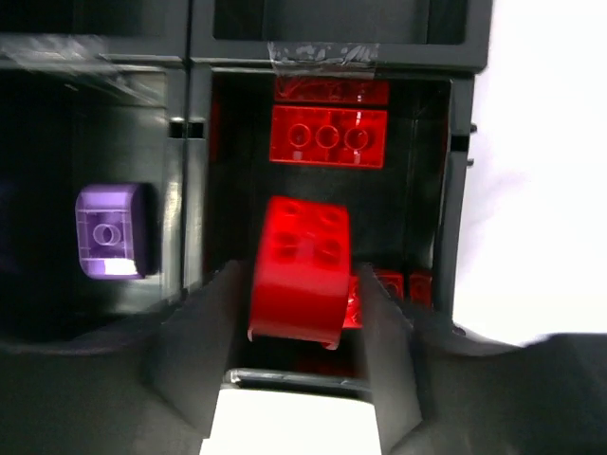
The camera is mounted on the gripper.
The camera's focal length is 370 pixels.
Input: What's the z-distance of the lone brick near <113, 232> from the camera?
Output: Approximately 226 millimetres.
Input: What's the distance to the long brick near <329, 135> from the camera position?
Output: Approximately 204 millimetres.
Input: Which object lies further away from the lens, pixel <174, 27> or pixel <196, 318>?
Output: Pixel <174, 27>.
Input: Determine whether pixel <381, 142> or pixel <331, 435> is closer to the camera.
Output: Pixel <381, 142>.
